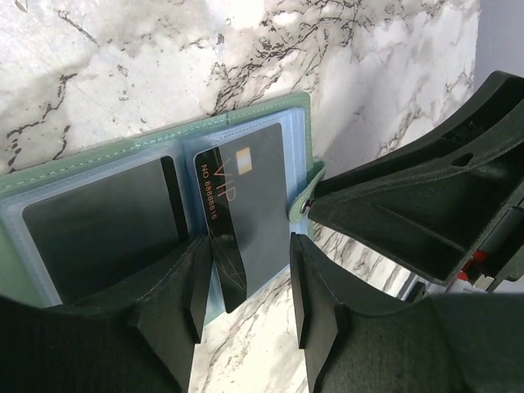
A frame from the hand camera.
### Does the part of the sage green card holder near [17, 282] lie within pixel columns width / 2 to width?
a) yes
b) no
b

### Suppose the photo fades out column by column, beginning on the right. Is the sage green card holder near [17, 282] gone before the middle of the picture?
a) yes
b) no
b

